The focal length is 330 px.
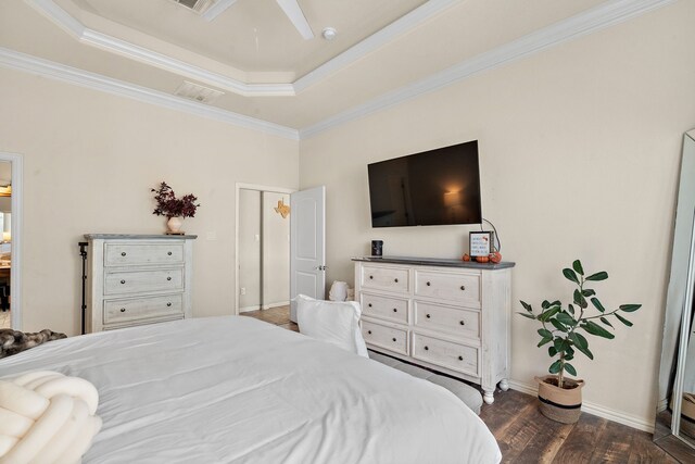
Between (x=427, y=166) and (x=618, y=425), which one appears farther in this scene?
(x=427, y=166)

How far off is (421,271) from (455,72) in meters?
1.94

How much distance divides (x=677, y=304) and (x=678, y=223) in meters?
0.51

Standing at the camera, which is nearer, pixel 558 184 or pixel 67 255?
pixel 558 184

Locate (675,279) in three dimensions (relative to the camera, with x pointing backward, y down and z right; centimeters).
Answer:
(-211, 30, 207)

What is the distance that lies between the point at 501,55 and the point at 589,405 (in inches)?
113

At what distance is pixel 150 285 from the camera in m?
3.30

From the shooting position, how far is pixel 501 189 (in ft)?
9.69

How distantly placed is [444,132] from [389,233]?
124cm

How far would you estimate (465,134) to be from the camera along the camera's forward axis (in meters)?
3.21

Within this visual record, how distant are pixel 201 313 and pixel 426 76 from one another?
373cm

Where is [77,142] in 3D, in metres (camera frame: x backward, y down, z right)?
(-3.33, -0.89, -2.69)

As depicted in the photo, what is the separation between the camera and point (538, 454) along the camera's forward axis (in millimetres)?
1945

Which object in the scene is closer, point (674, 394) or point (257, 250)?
point (674, 394)

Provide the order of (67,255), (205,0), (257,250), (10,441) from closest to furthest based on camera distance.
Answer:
1. (10,441)
2. (205,0)
3. (67,255)
4. (257,250)

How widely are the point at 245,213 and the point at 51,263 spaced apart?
9.45 feet

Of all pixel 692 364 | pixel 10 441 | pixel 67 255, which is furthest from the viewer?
pixel 67 255

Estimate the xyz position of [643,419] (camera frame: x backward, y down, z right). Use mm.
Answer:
(-2227, 1250, 1970)

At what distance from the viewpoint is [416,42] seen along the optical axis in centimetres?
284

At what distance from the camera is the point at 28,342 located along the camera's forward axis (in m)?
1.60

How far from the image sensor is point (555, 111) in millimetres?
2648

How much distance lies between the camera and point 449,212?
3.11 meters

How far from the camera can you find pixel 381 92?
3.79m
